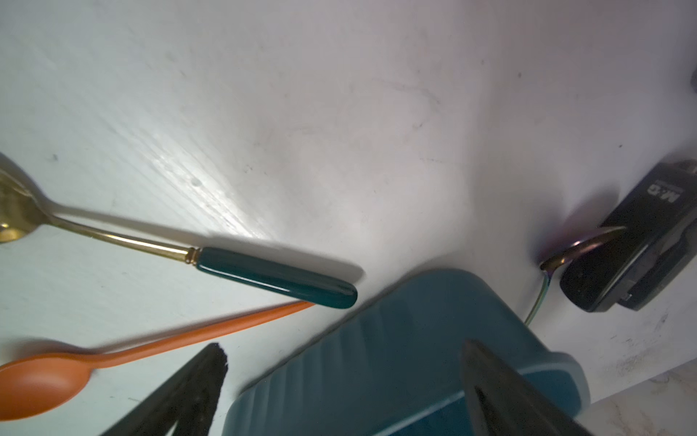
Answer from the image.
Q1. Give the along-axis distance from the fingertip plane to the orange spoon at [56, 370].
A1. About 2.3 cm, forward only.

Q2. To point directly at the orange spoon at [56, 370], which way does the arm need to shift in the wrist camera view, upward or downward?
A2. It has to go down to point at the orange spoon at [56, 370].

Q3. side-to-side offset of the orange spoon at [56, 370] from fingertips
A3. Just about 16.2 cm left.

